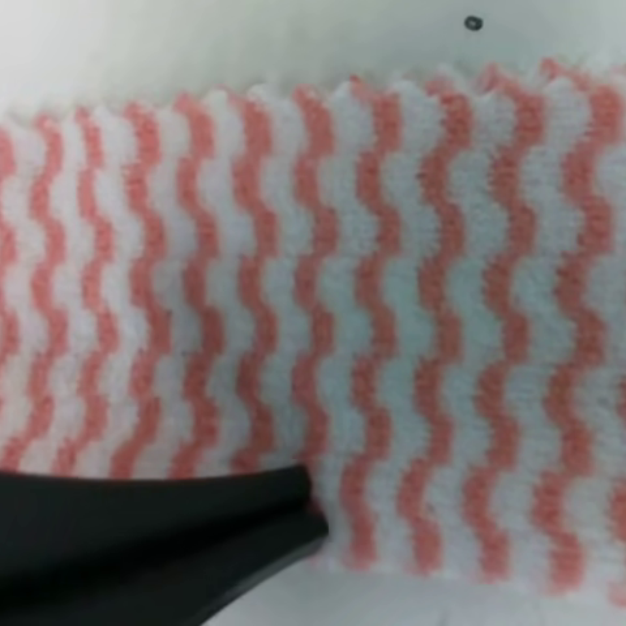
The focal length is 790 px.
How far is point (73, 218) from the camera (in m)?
0.195
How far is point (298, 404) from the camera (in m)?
0.178
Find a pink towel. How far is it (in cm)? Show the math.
Location: (454, 294)
Edge pixels: (412, 82), (412, 571)
Span in the image = 571 - 82 = 489 px
True span: about 10.6 cm
Depth = focal length * true span / span in the image = 790 * 10.6 / 489 = 17.1 cm
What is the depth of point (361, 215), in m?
0.176
